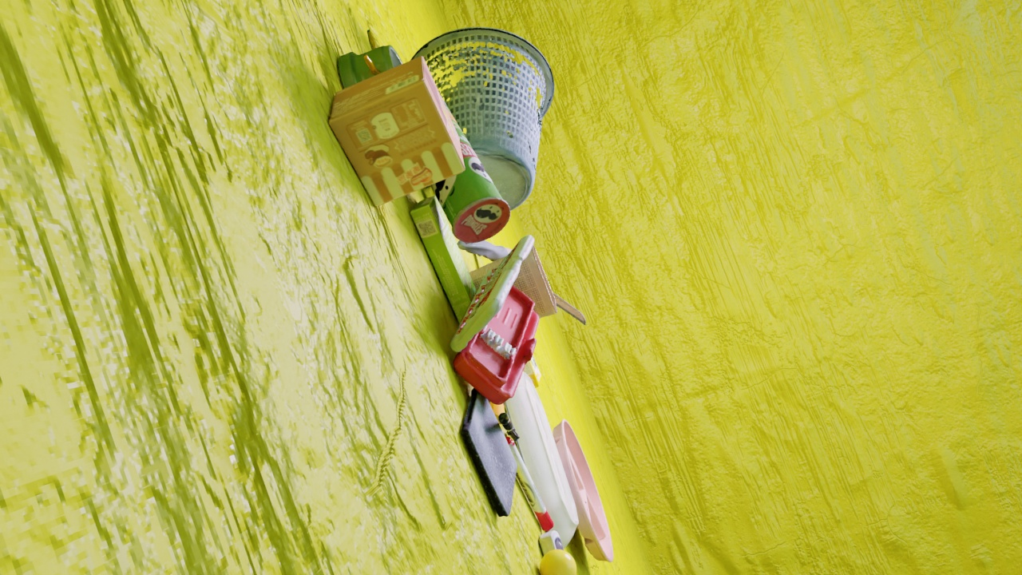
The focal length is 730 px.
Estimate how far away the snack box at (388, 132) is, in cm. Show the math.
Edge pixels: (370, 76), (420, 189)
Physical size ≈ 11.6 cm
Size in the image = √((420 - 370)² + (189 - 76)²) = 124 px
Depth = focal length × physical size / size in the image = 730 × 11.6 / 124 = 68.3 cm
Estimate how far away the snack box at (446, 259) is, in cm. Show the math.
Edge pixels: (420, 201), (467, 310)
Physical size ≈ 14.4 cm
Size in the image = √((467 - 420)² + (310 - 201)²) = 119 px
Depth = focal length × physical size / size in the image = 730 × 14.4 / 119 = 88.3 cm
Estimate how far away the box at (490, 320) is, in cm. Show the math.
Edge pixels: (534, 239), (465, 381)
Physical size ≈ 17.6 cm
Size in the image = √((534 - 465)² + (381 - 239)²) = 158 px
Depth = focal length × physical size / size in the image = 730 × 17.6 / 158 = 81.3 cm
